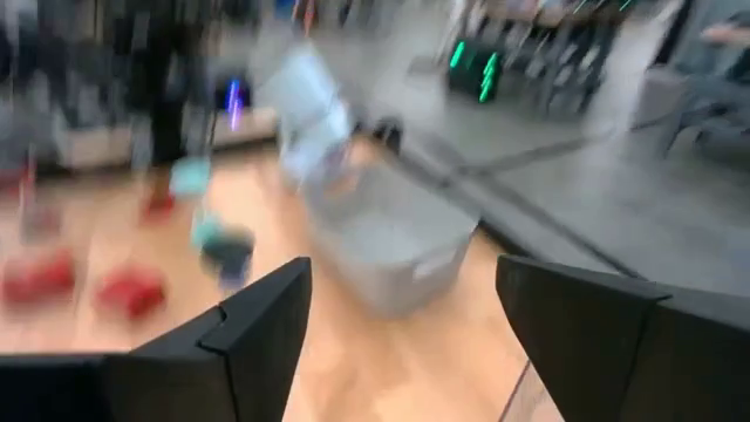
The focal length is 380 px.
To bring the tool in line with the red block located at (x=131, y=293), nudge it left.
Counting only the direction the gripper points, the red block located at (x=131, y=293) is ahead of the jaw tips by 23.4 centimeters.
